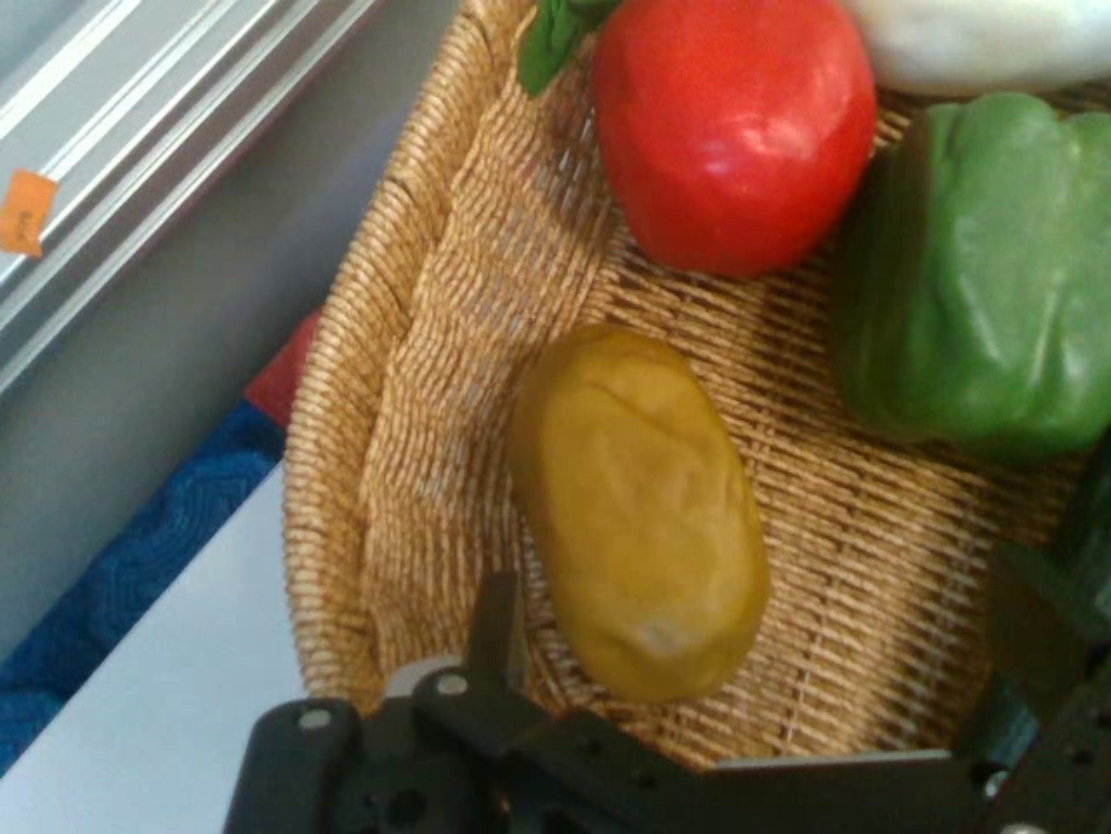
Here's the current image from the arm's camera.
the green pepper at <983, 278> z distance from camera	22.8 cm.
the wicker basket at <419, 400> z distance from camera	26.3 cm.
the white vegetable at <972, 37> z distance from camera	27.5 cm.
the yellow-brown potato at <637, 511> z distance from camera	22.6 cm.
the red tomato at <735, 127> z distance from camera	24.4 cm.
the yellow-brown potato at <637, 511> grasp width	5.0 cm.
